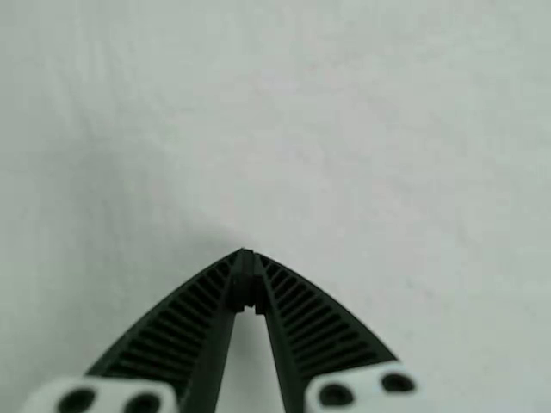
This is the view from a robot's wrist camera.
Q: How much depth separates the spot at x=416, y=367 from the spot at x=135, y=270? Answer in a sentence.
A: The depth gap between the spot at x=416, y=367 and the farther spot at x=135, y=270 is 3.3 centimetres.
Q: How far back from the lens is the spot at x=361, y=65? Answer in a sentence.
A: The camera sees the spot at x=361, y=65 at a depth of 14.9 centimetres.
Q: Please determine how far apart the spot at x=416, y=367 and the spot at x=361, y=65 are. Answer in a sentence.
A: The spot at x=361, y=65 lies at a distance from the spot at x=416, y=367 of about 11.0 centimetres.
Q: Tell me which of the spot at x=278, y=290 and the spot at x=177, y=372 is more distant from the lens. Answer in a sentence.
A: Of the spot at x=278, y=290 and the spot at x=177, y=372, the one farther from the camera is the spot at x=278, y=290.
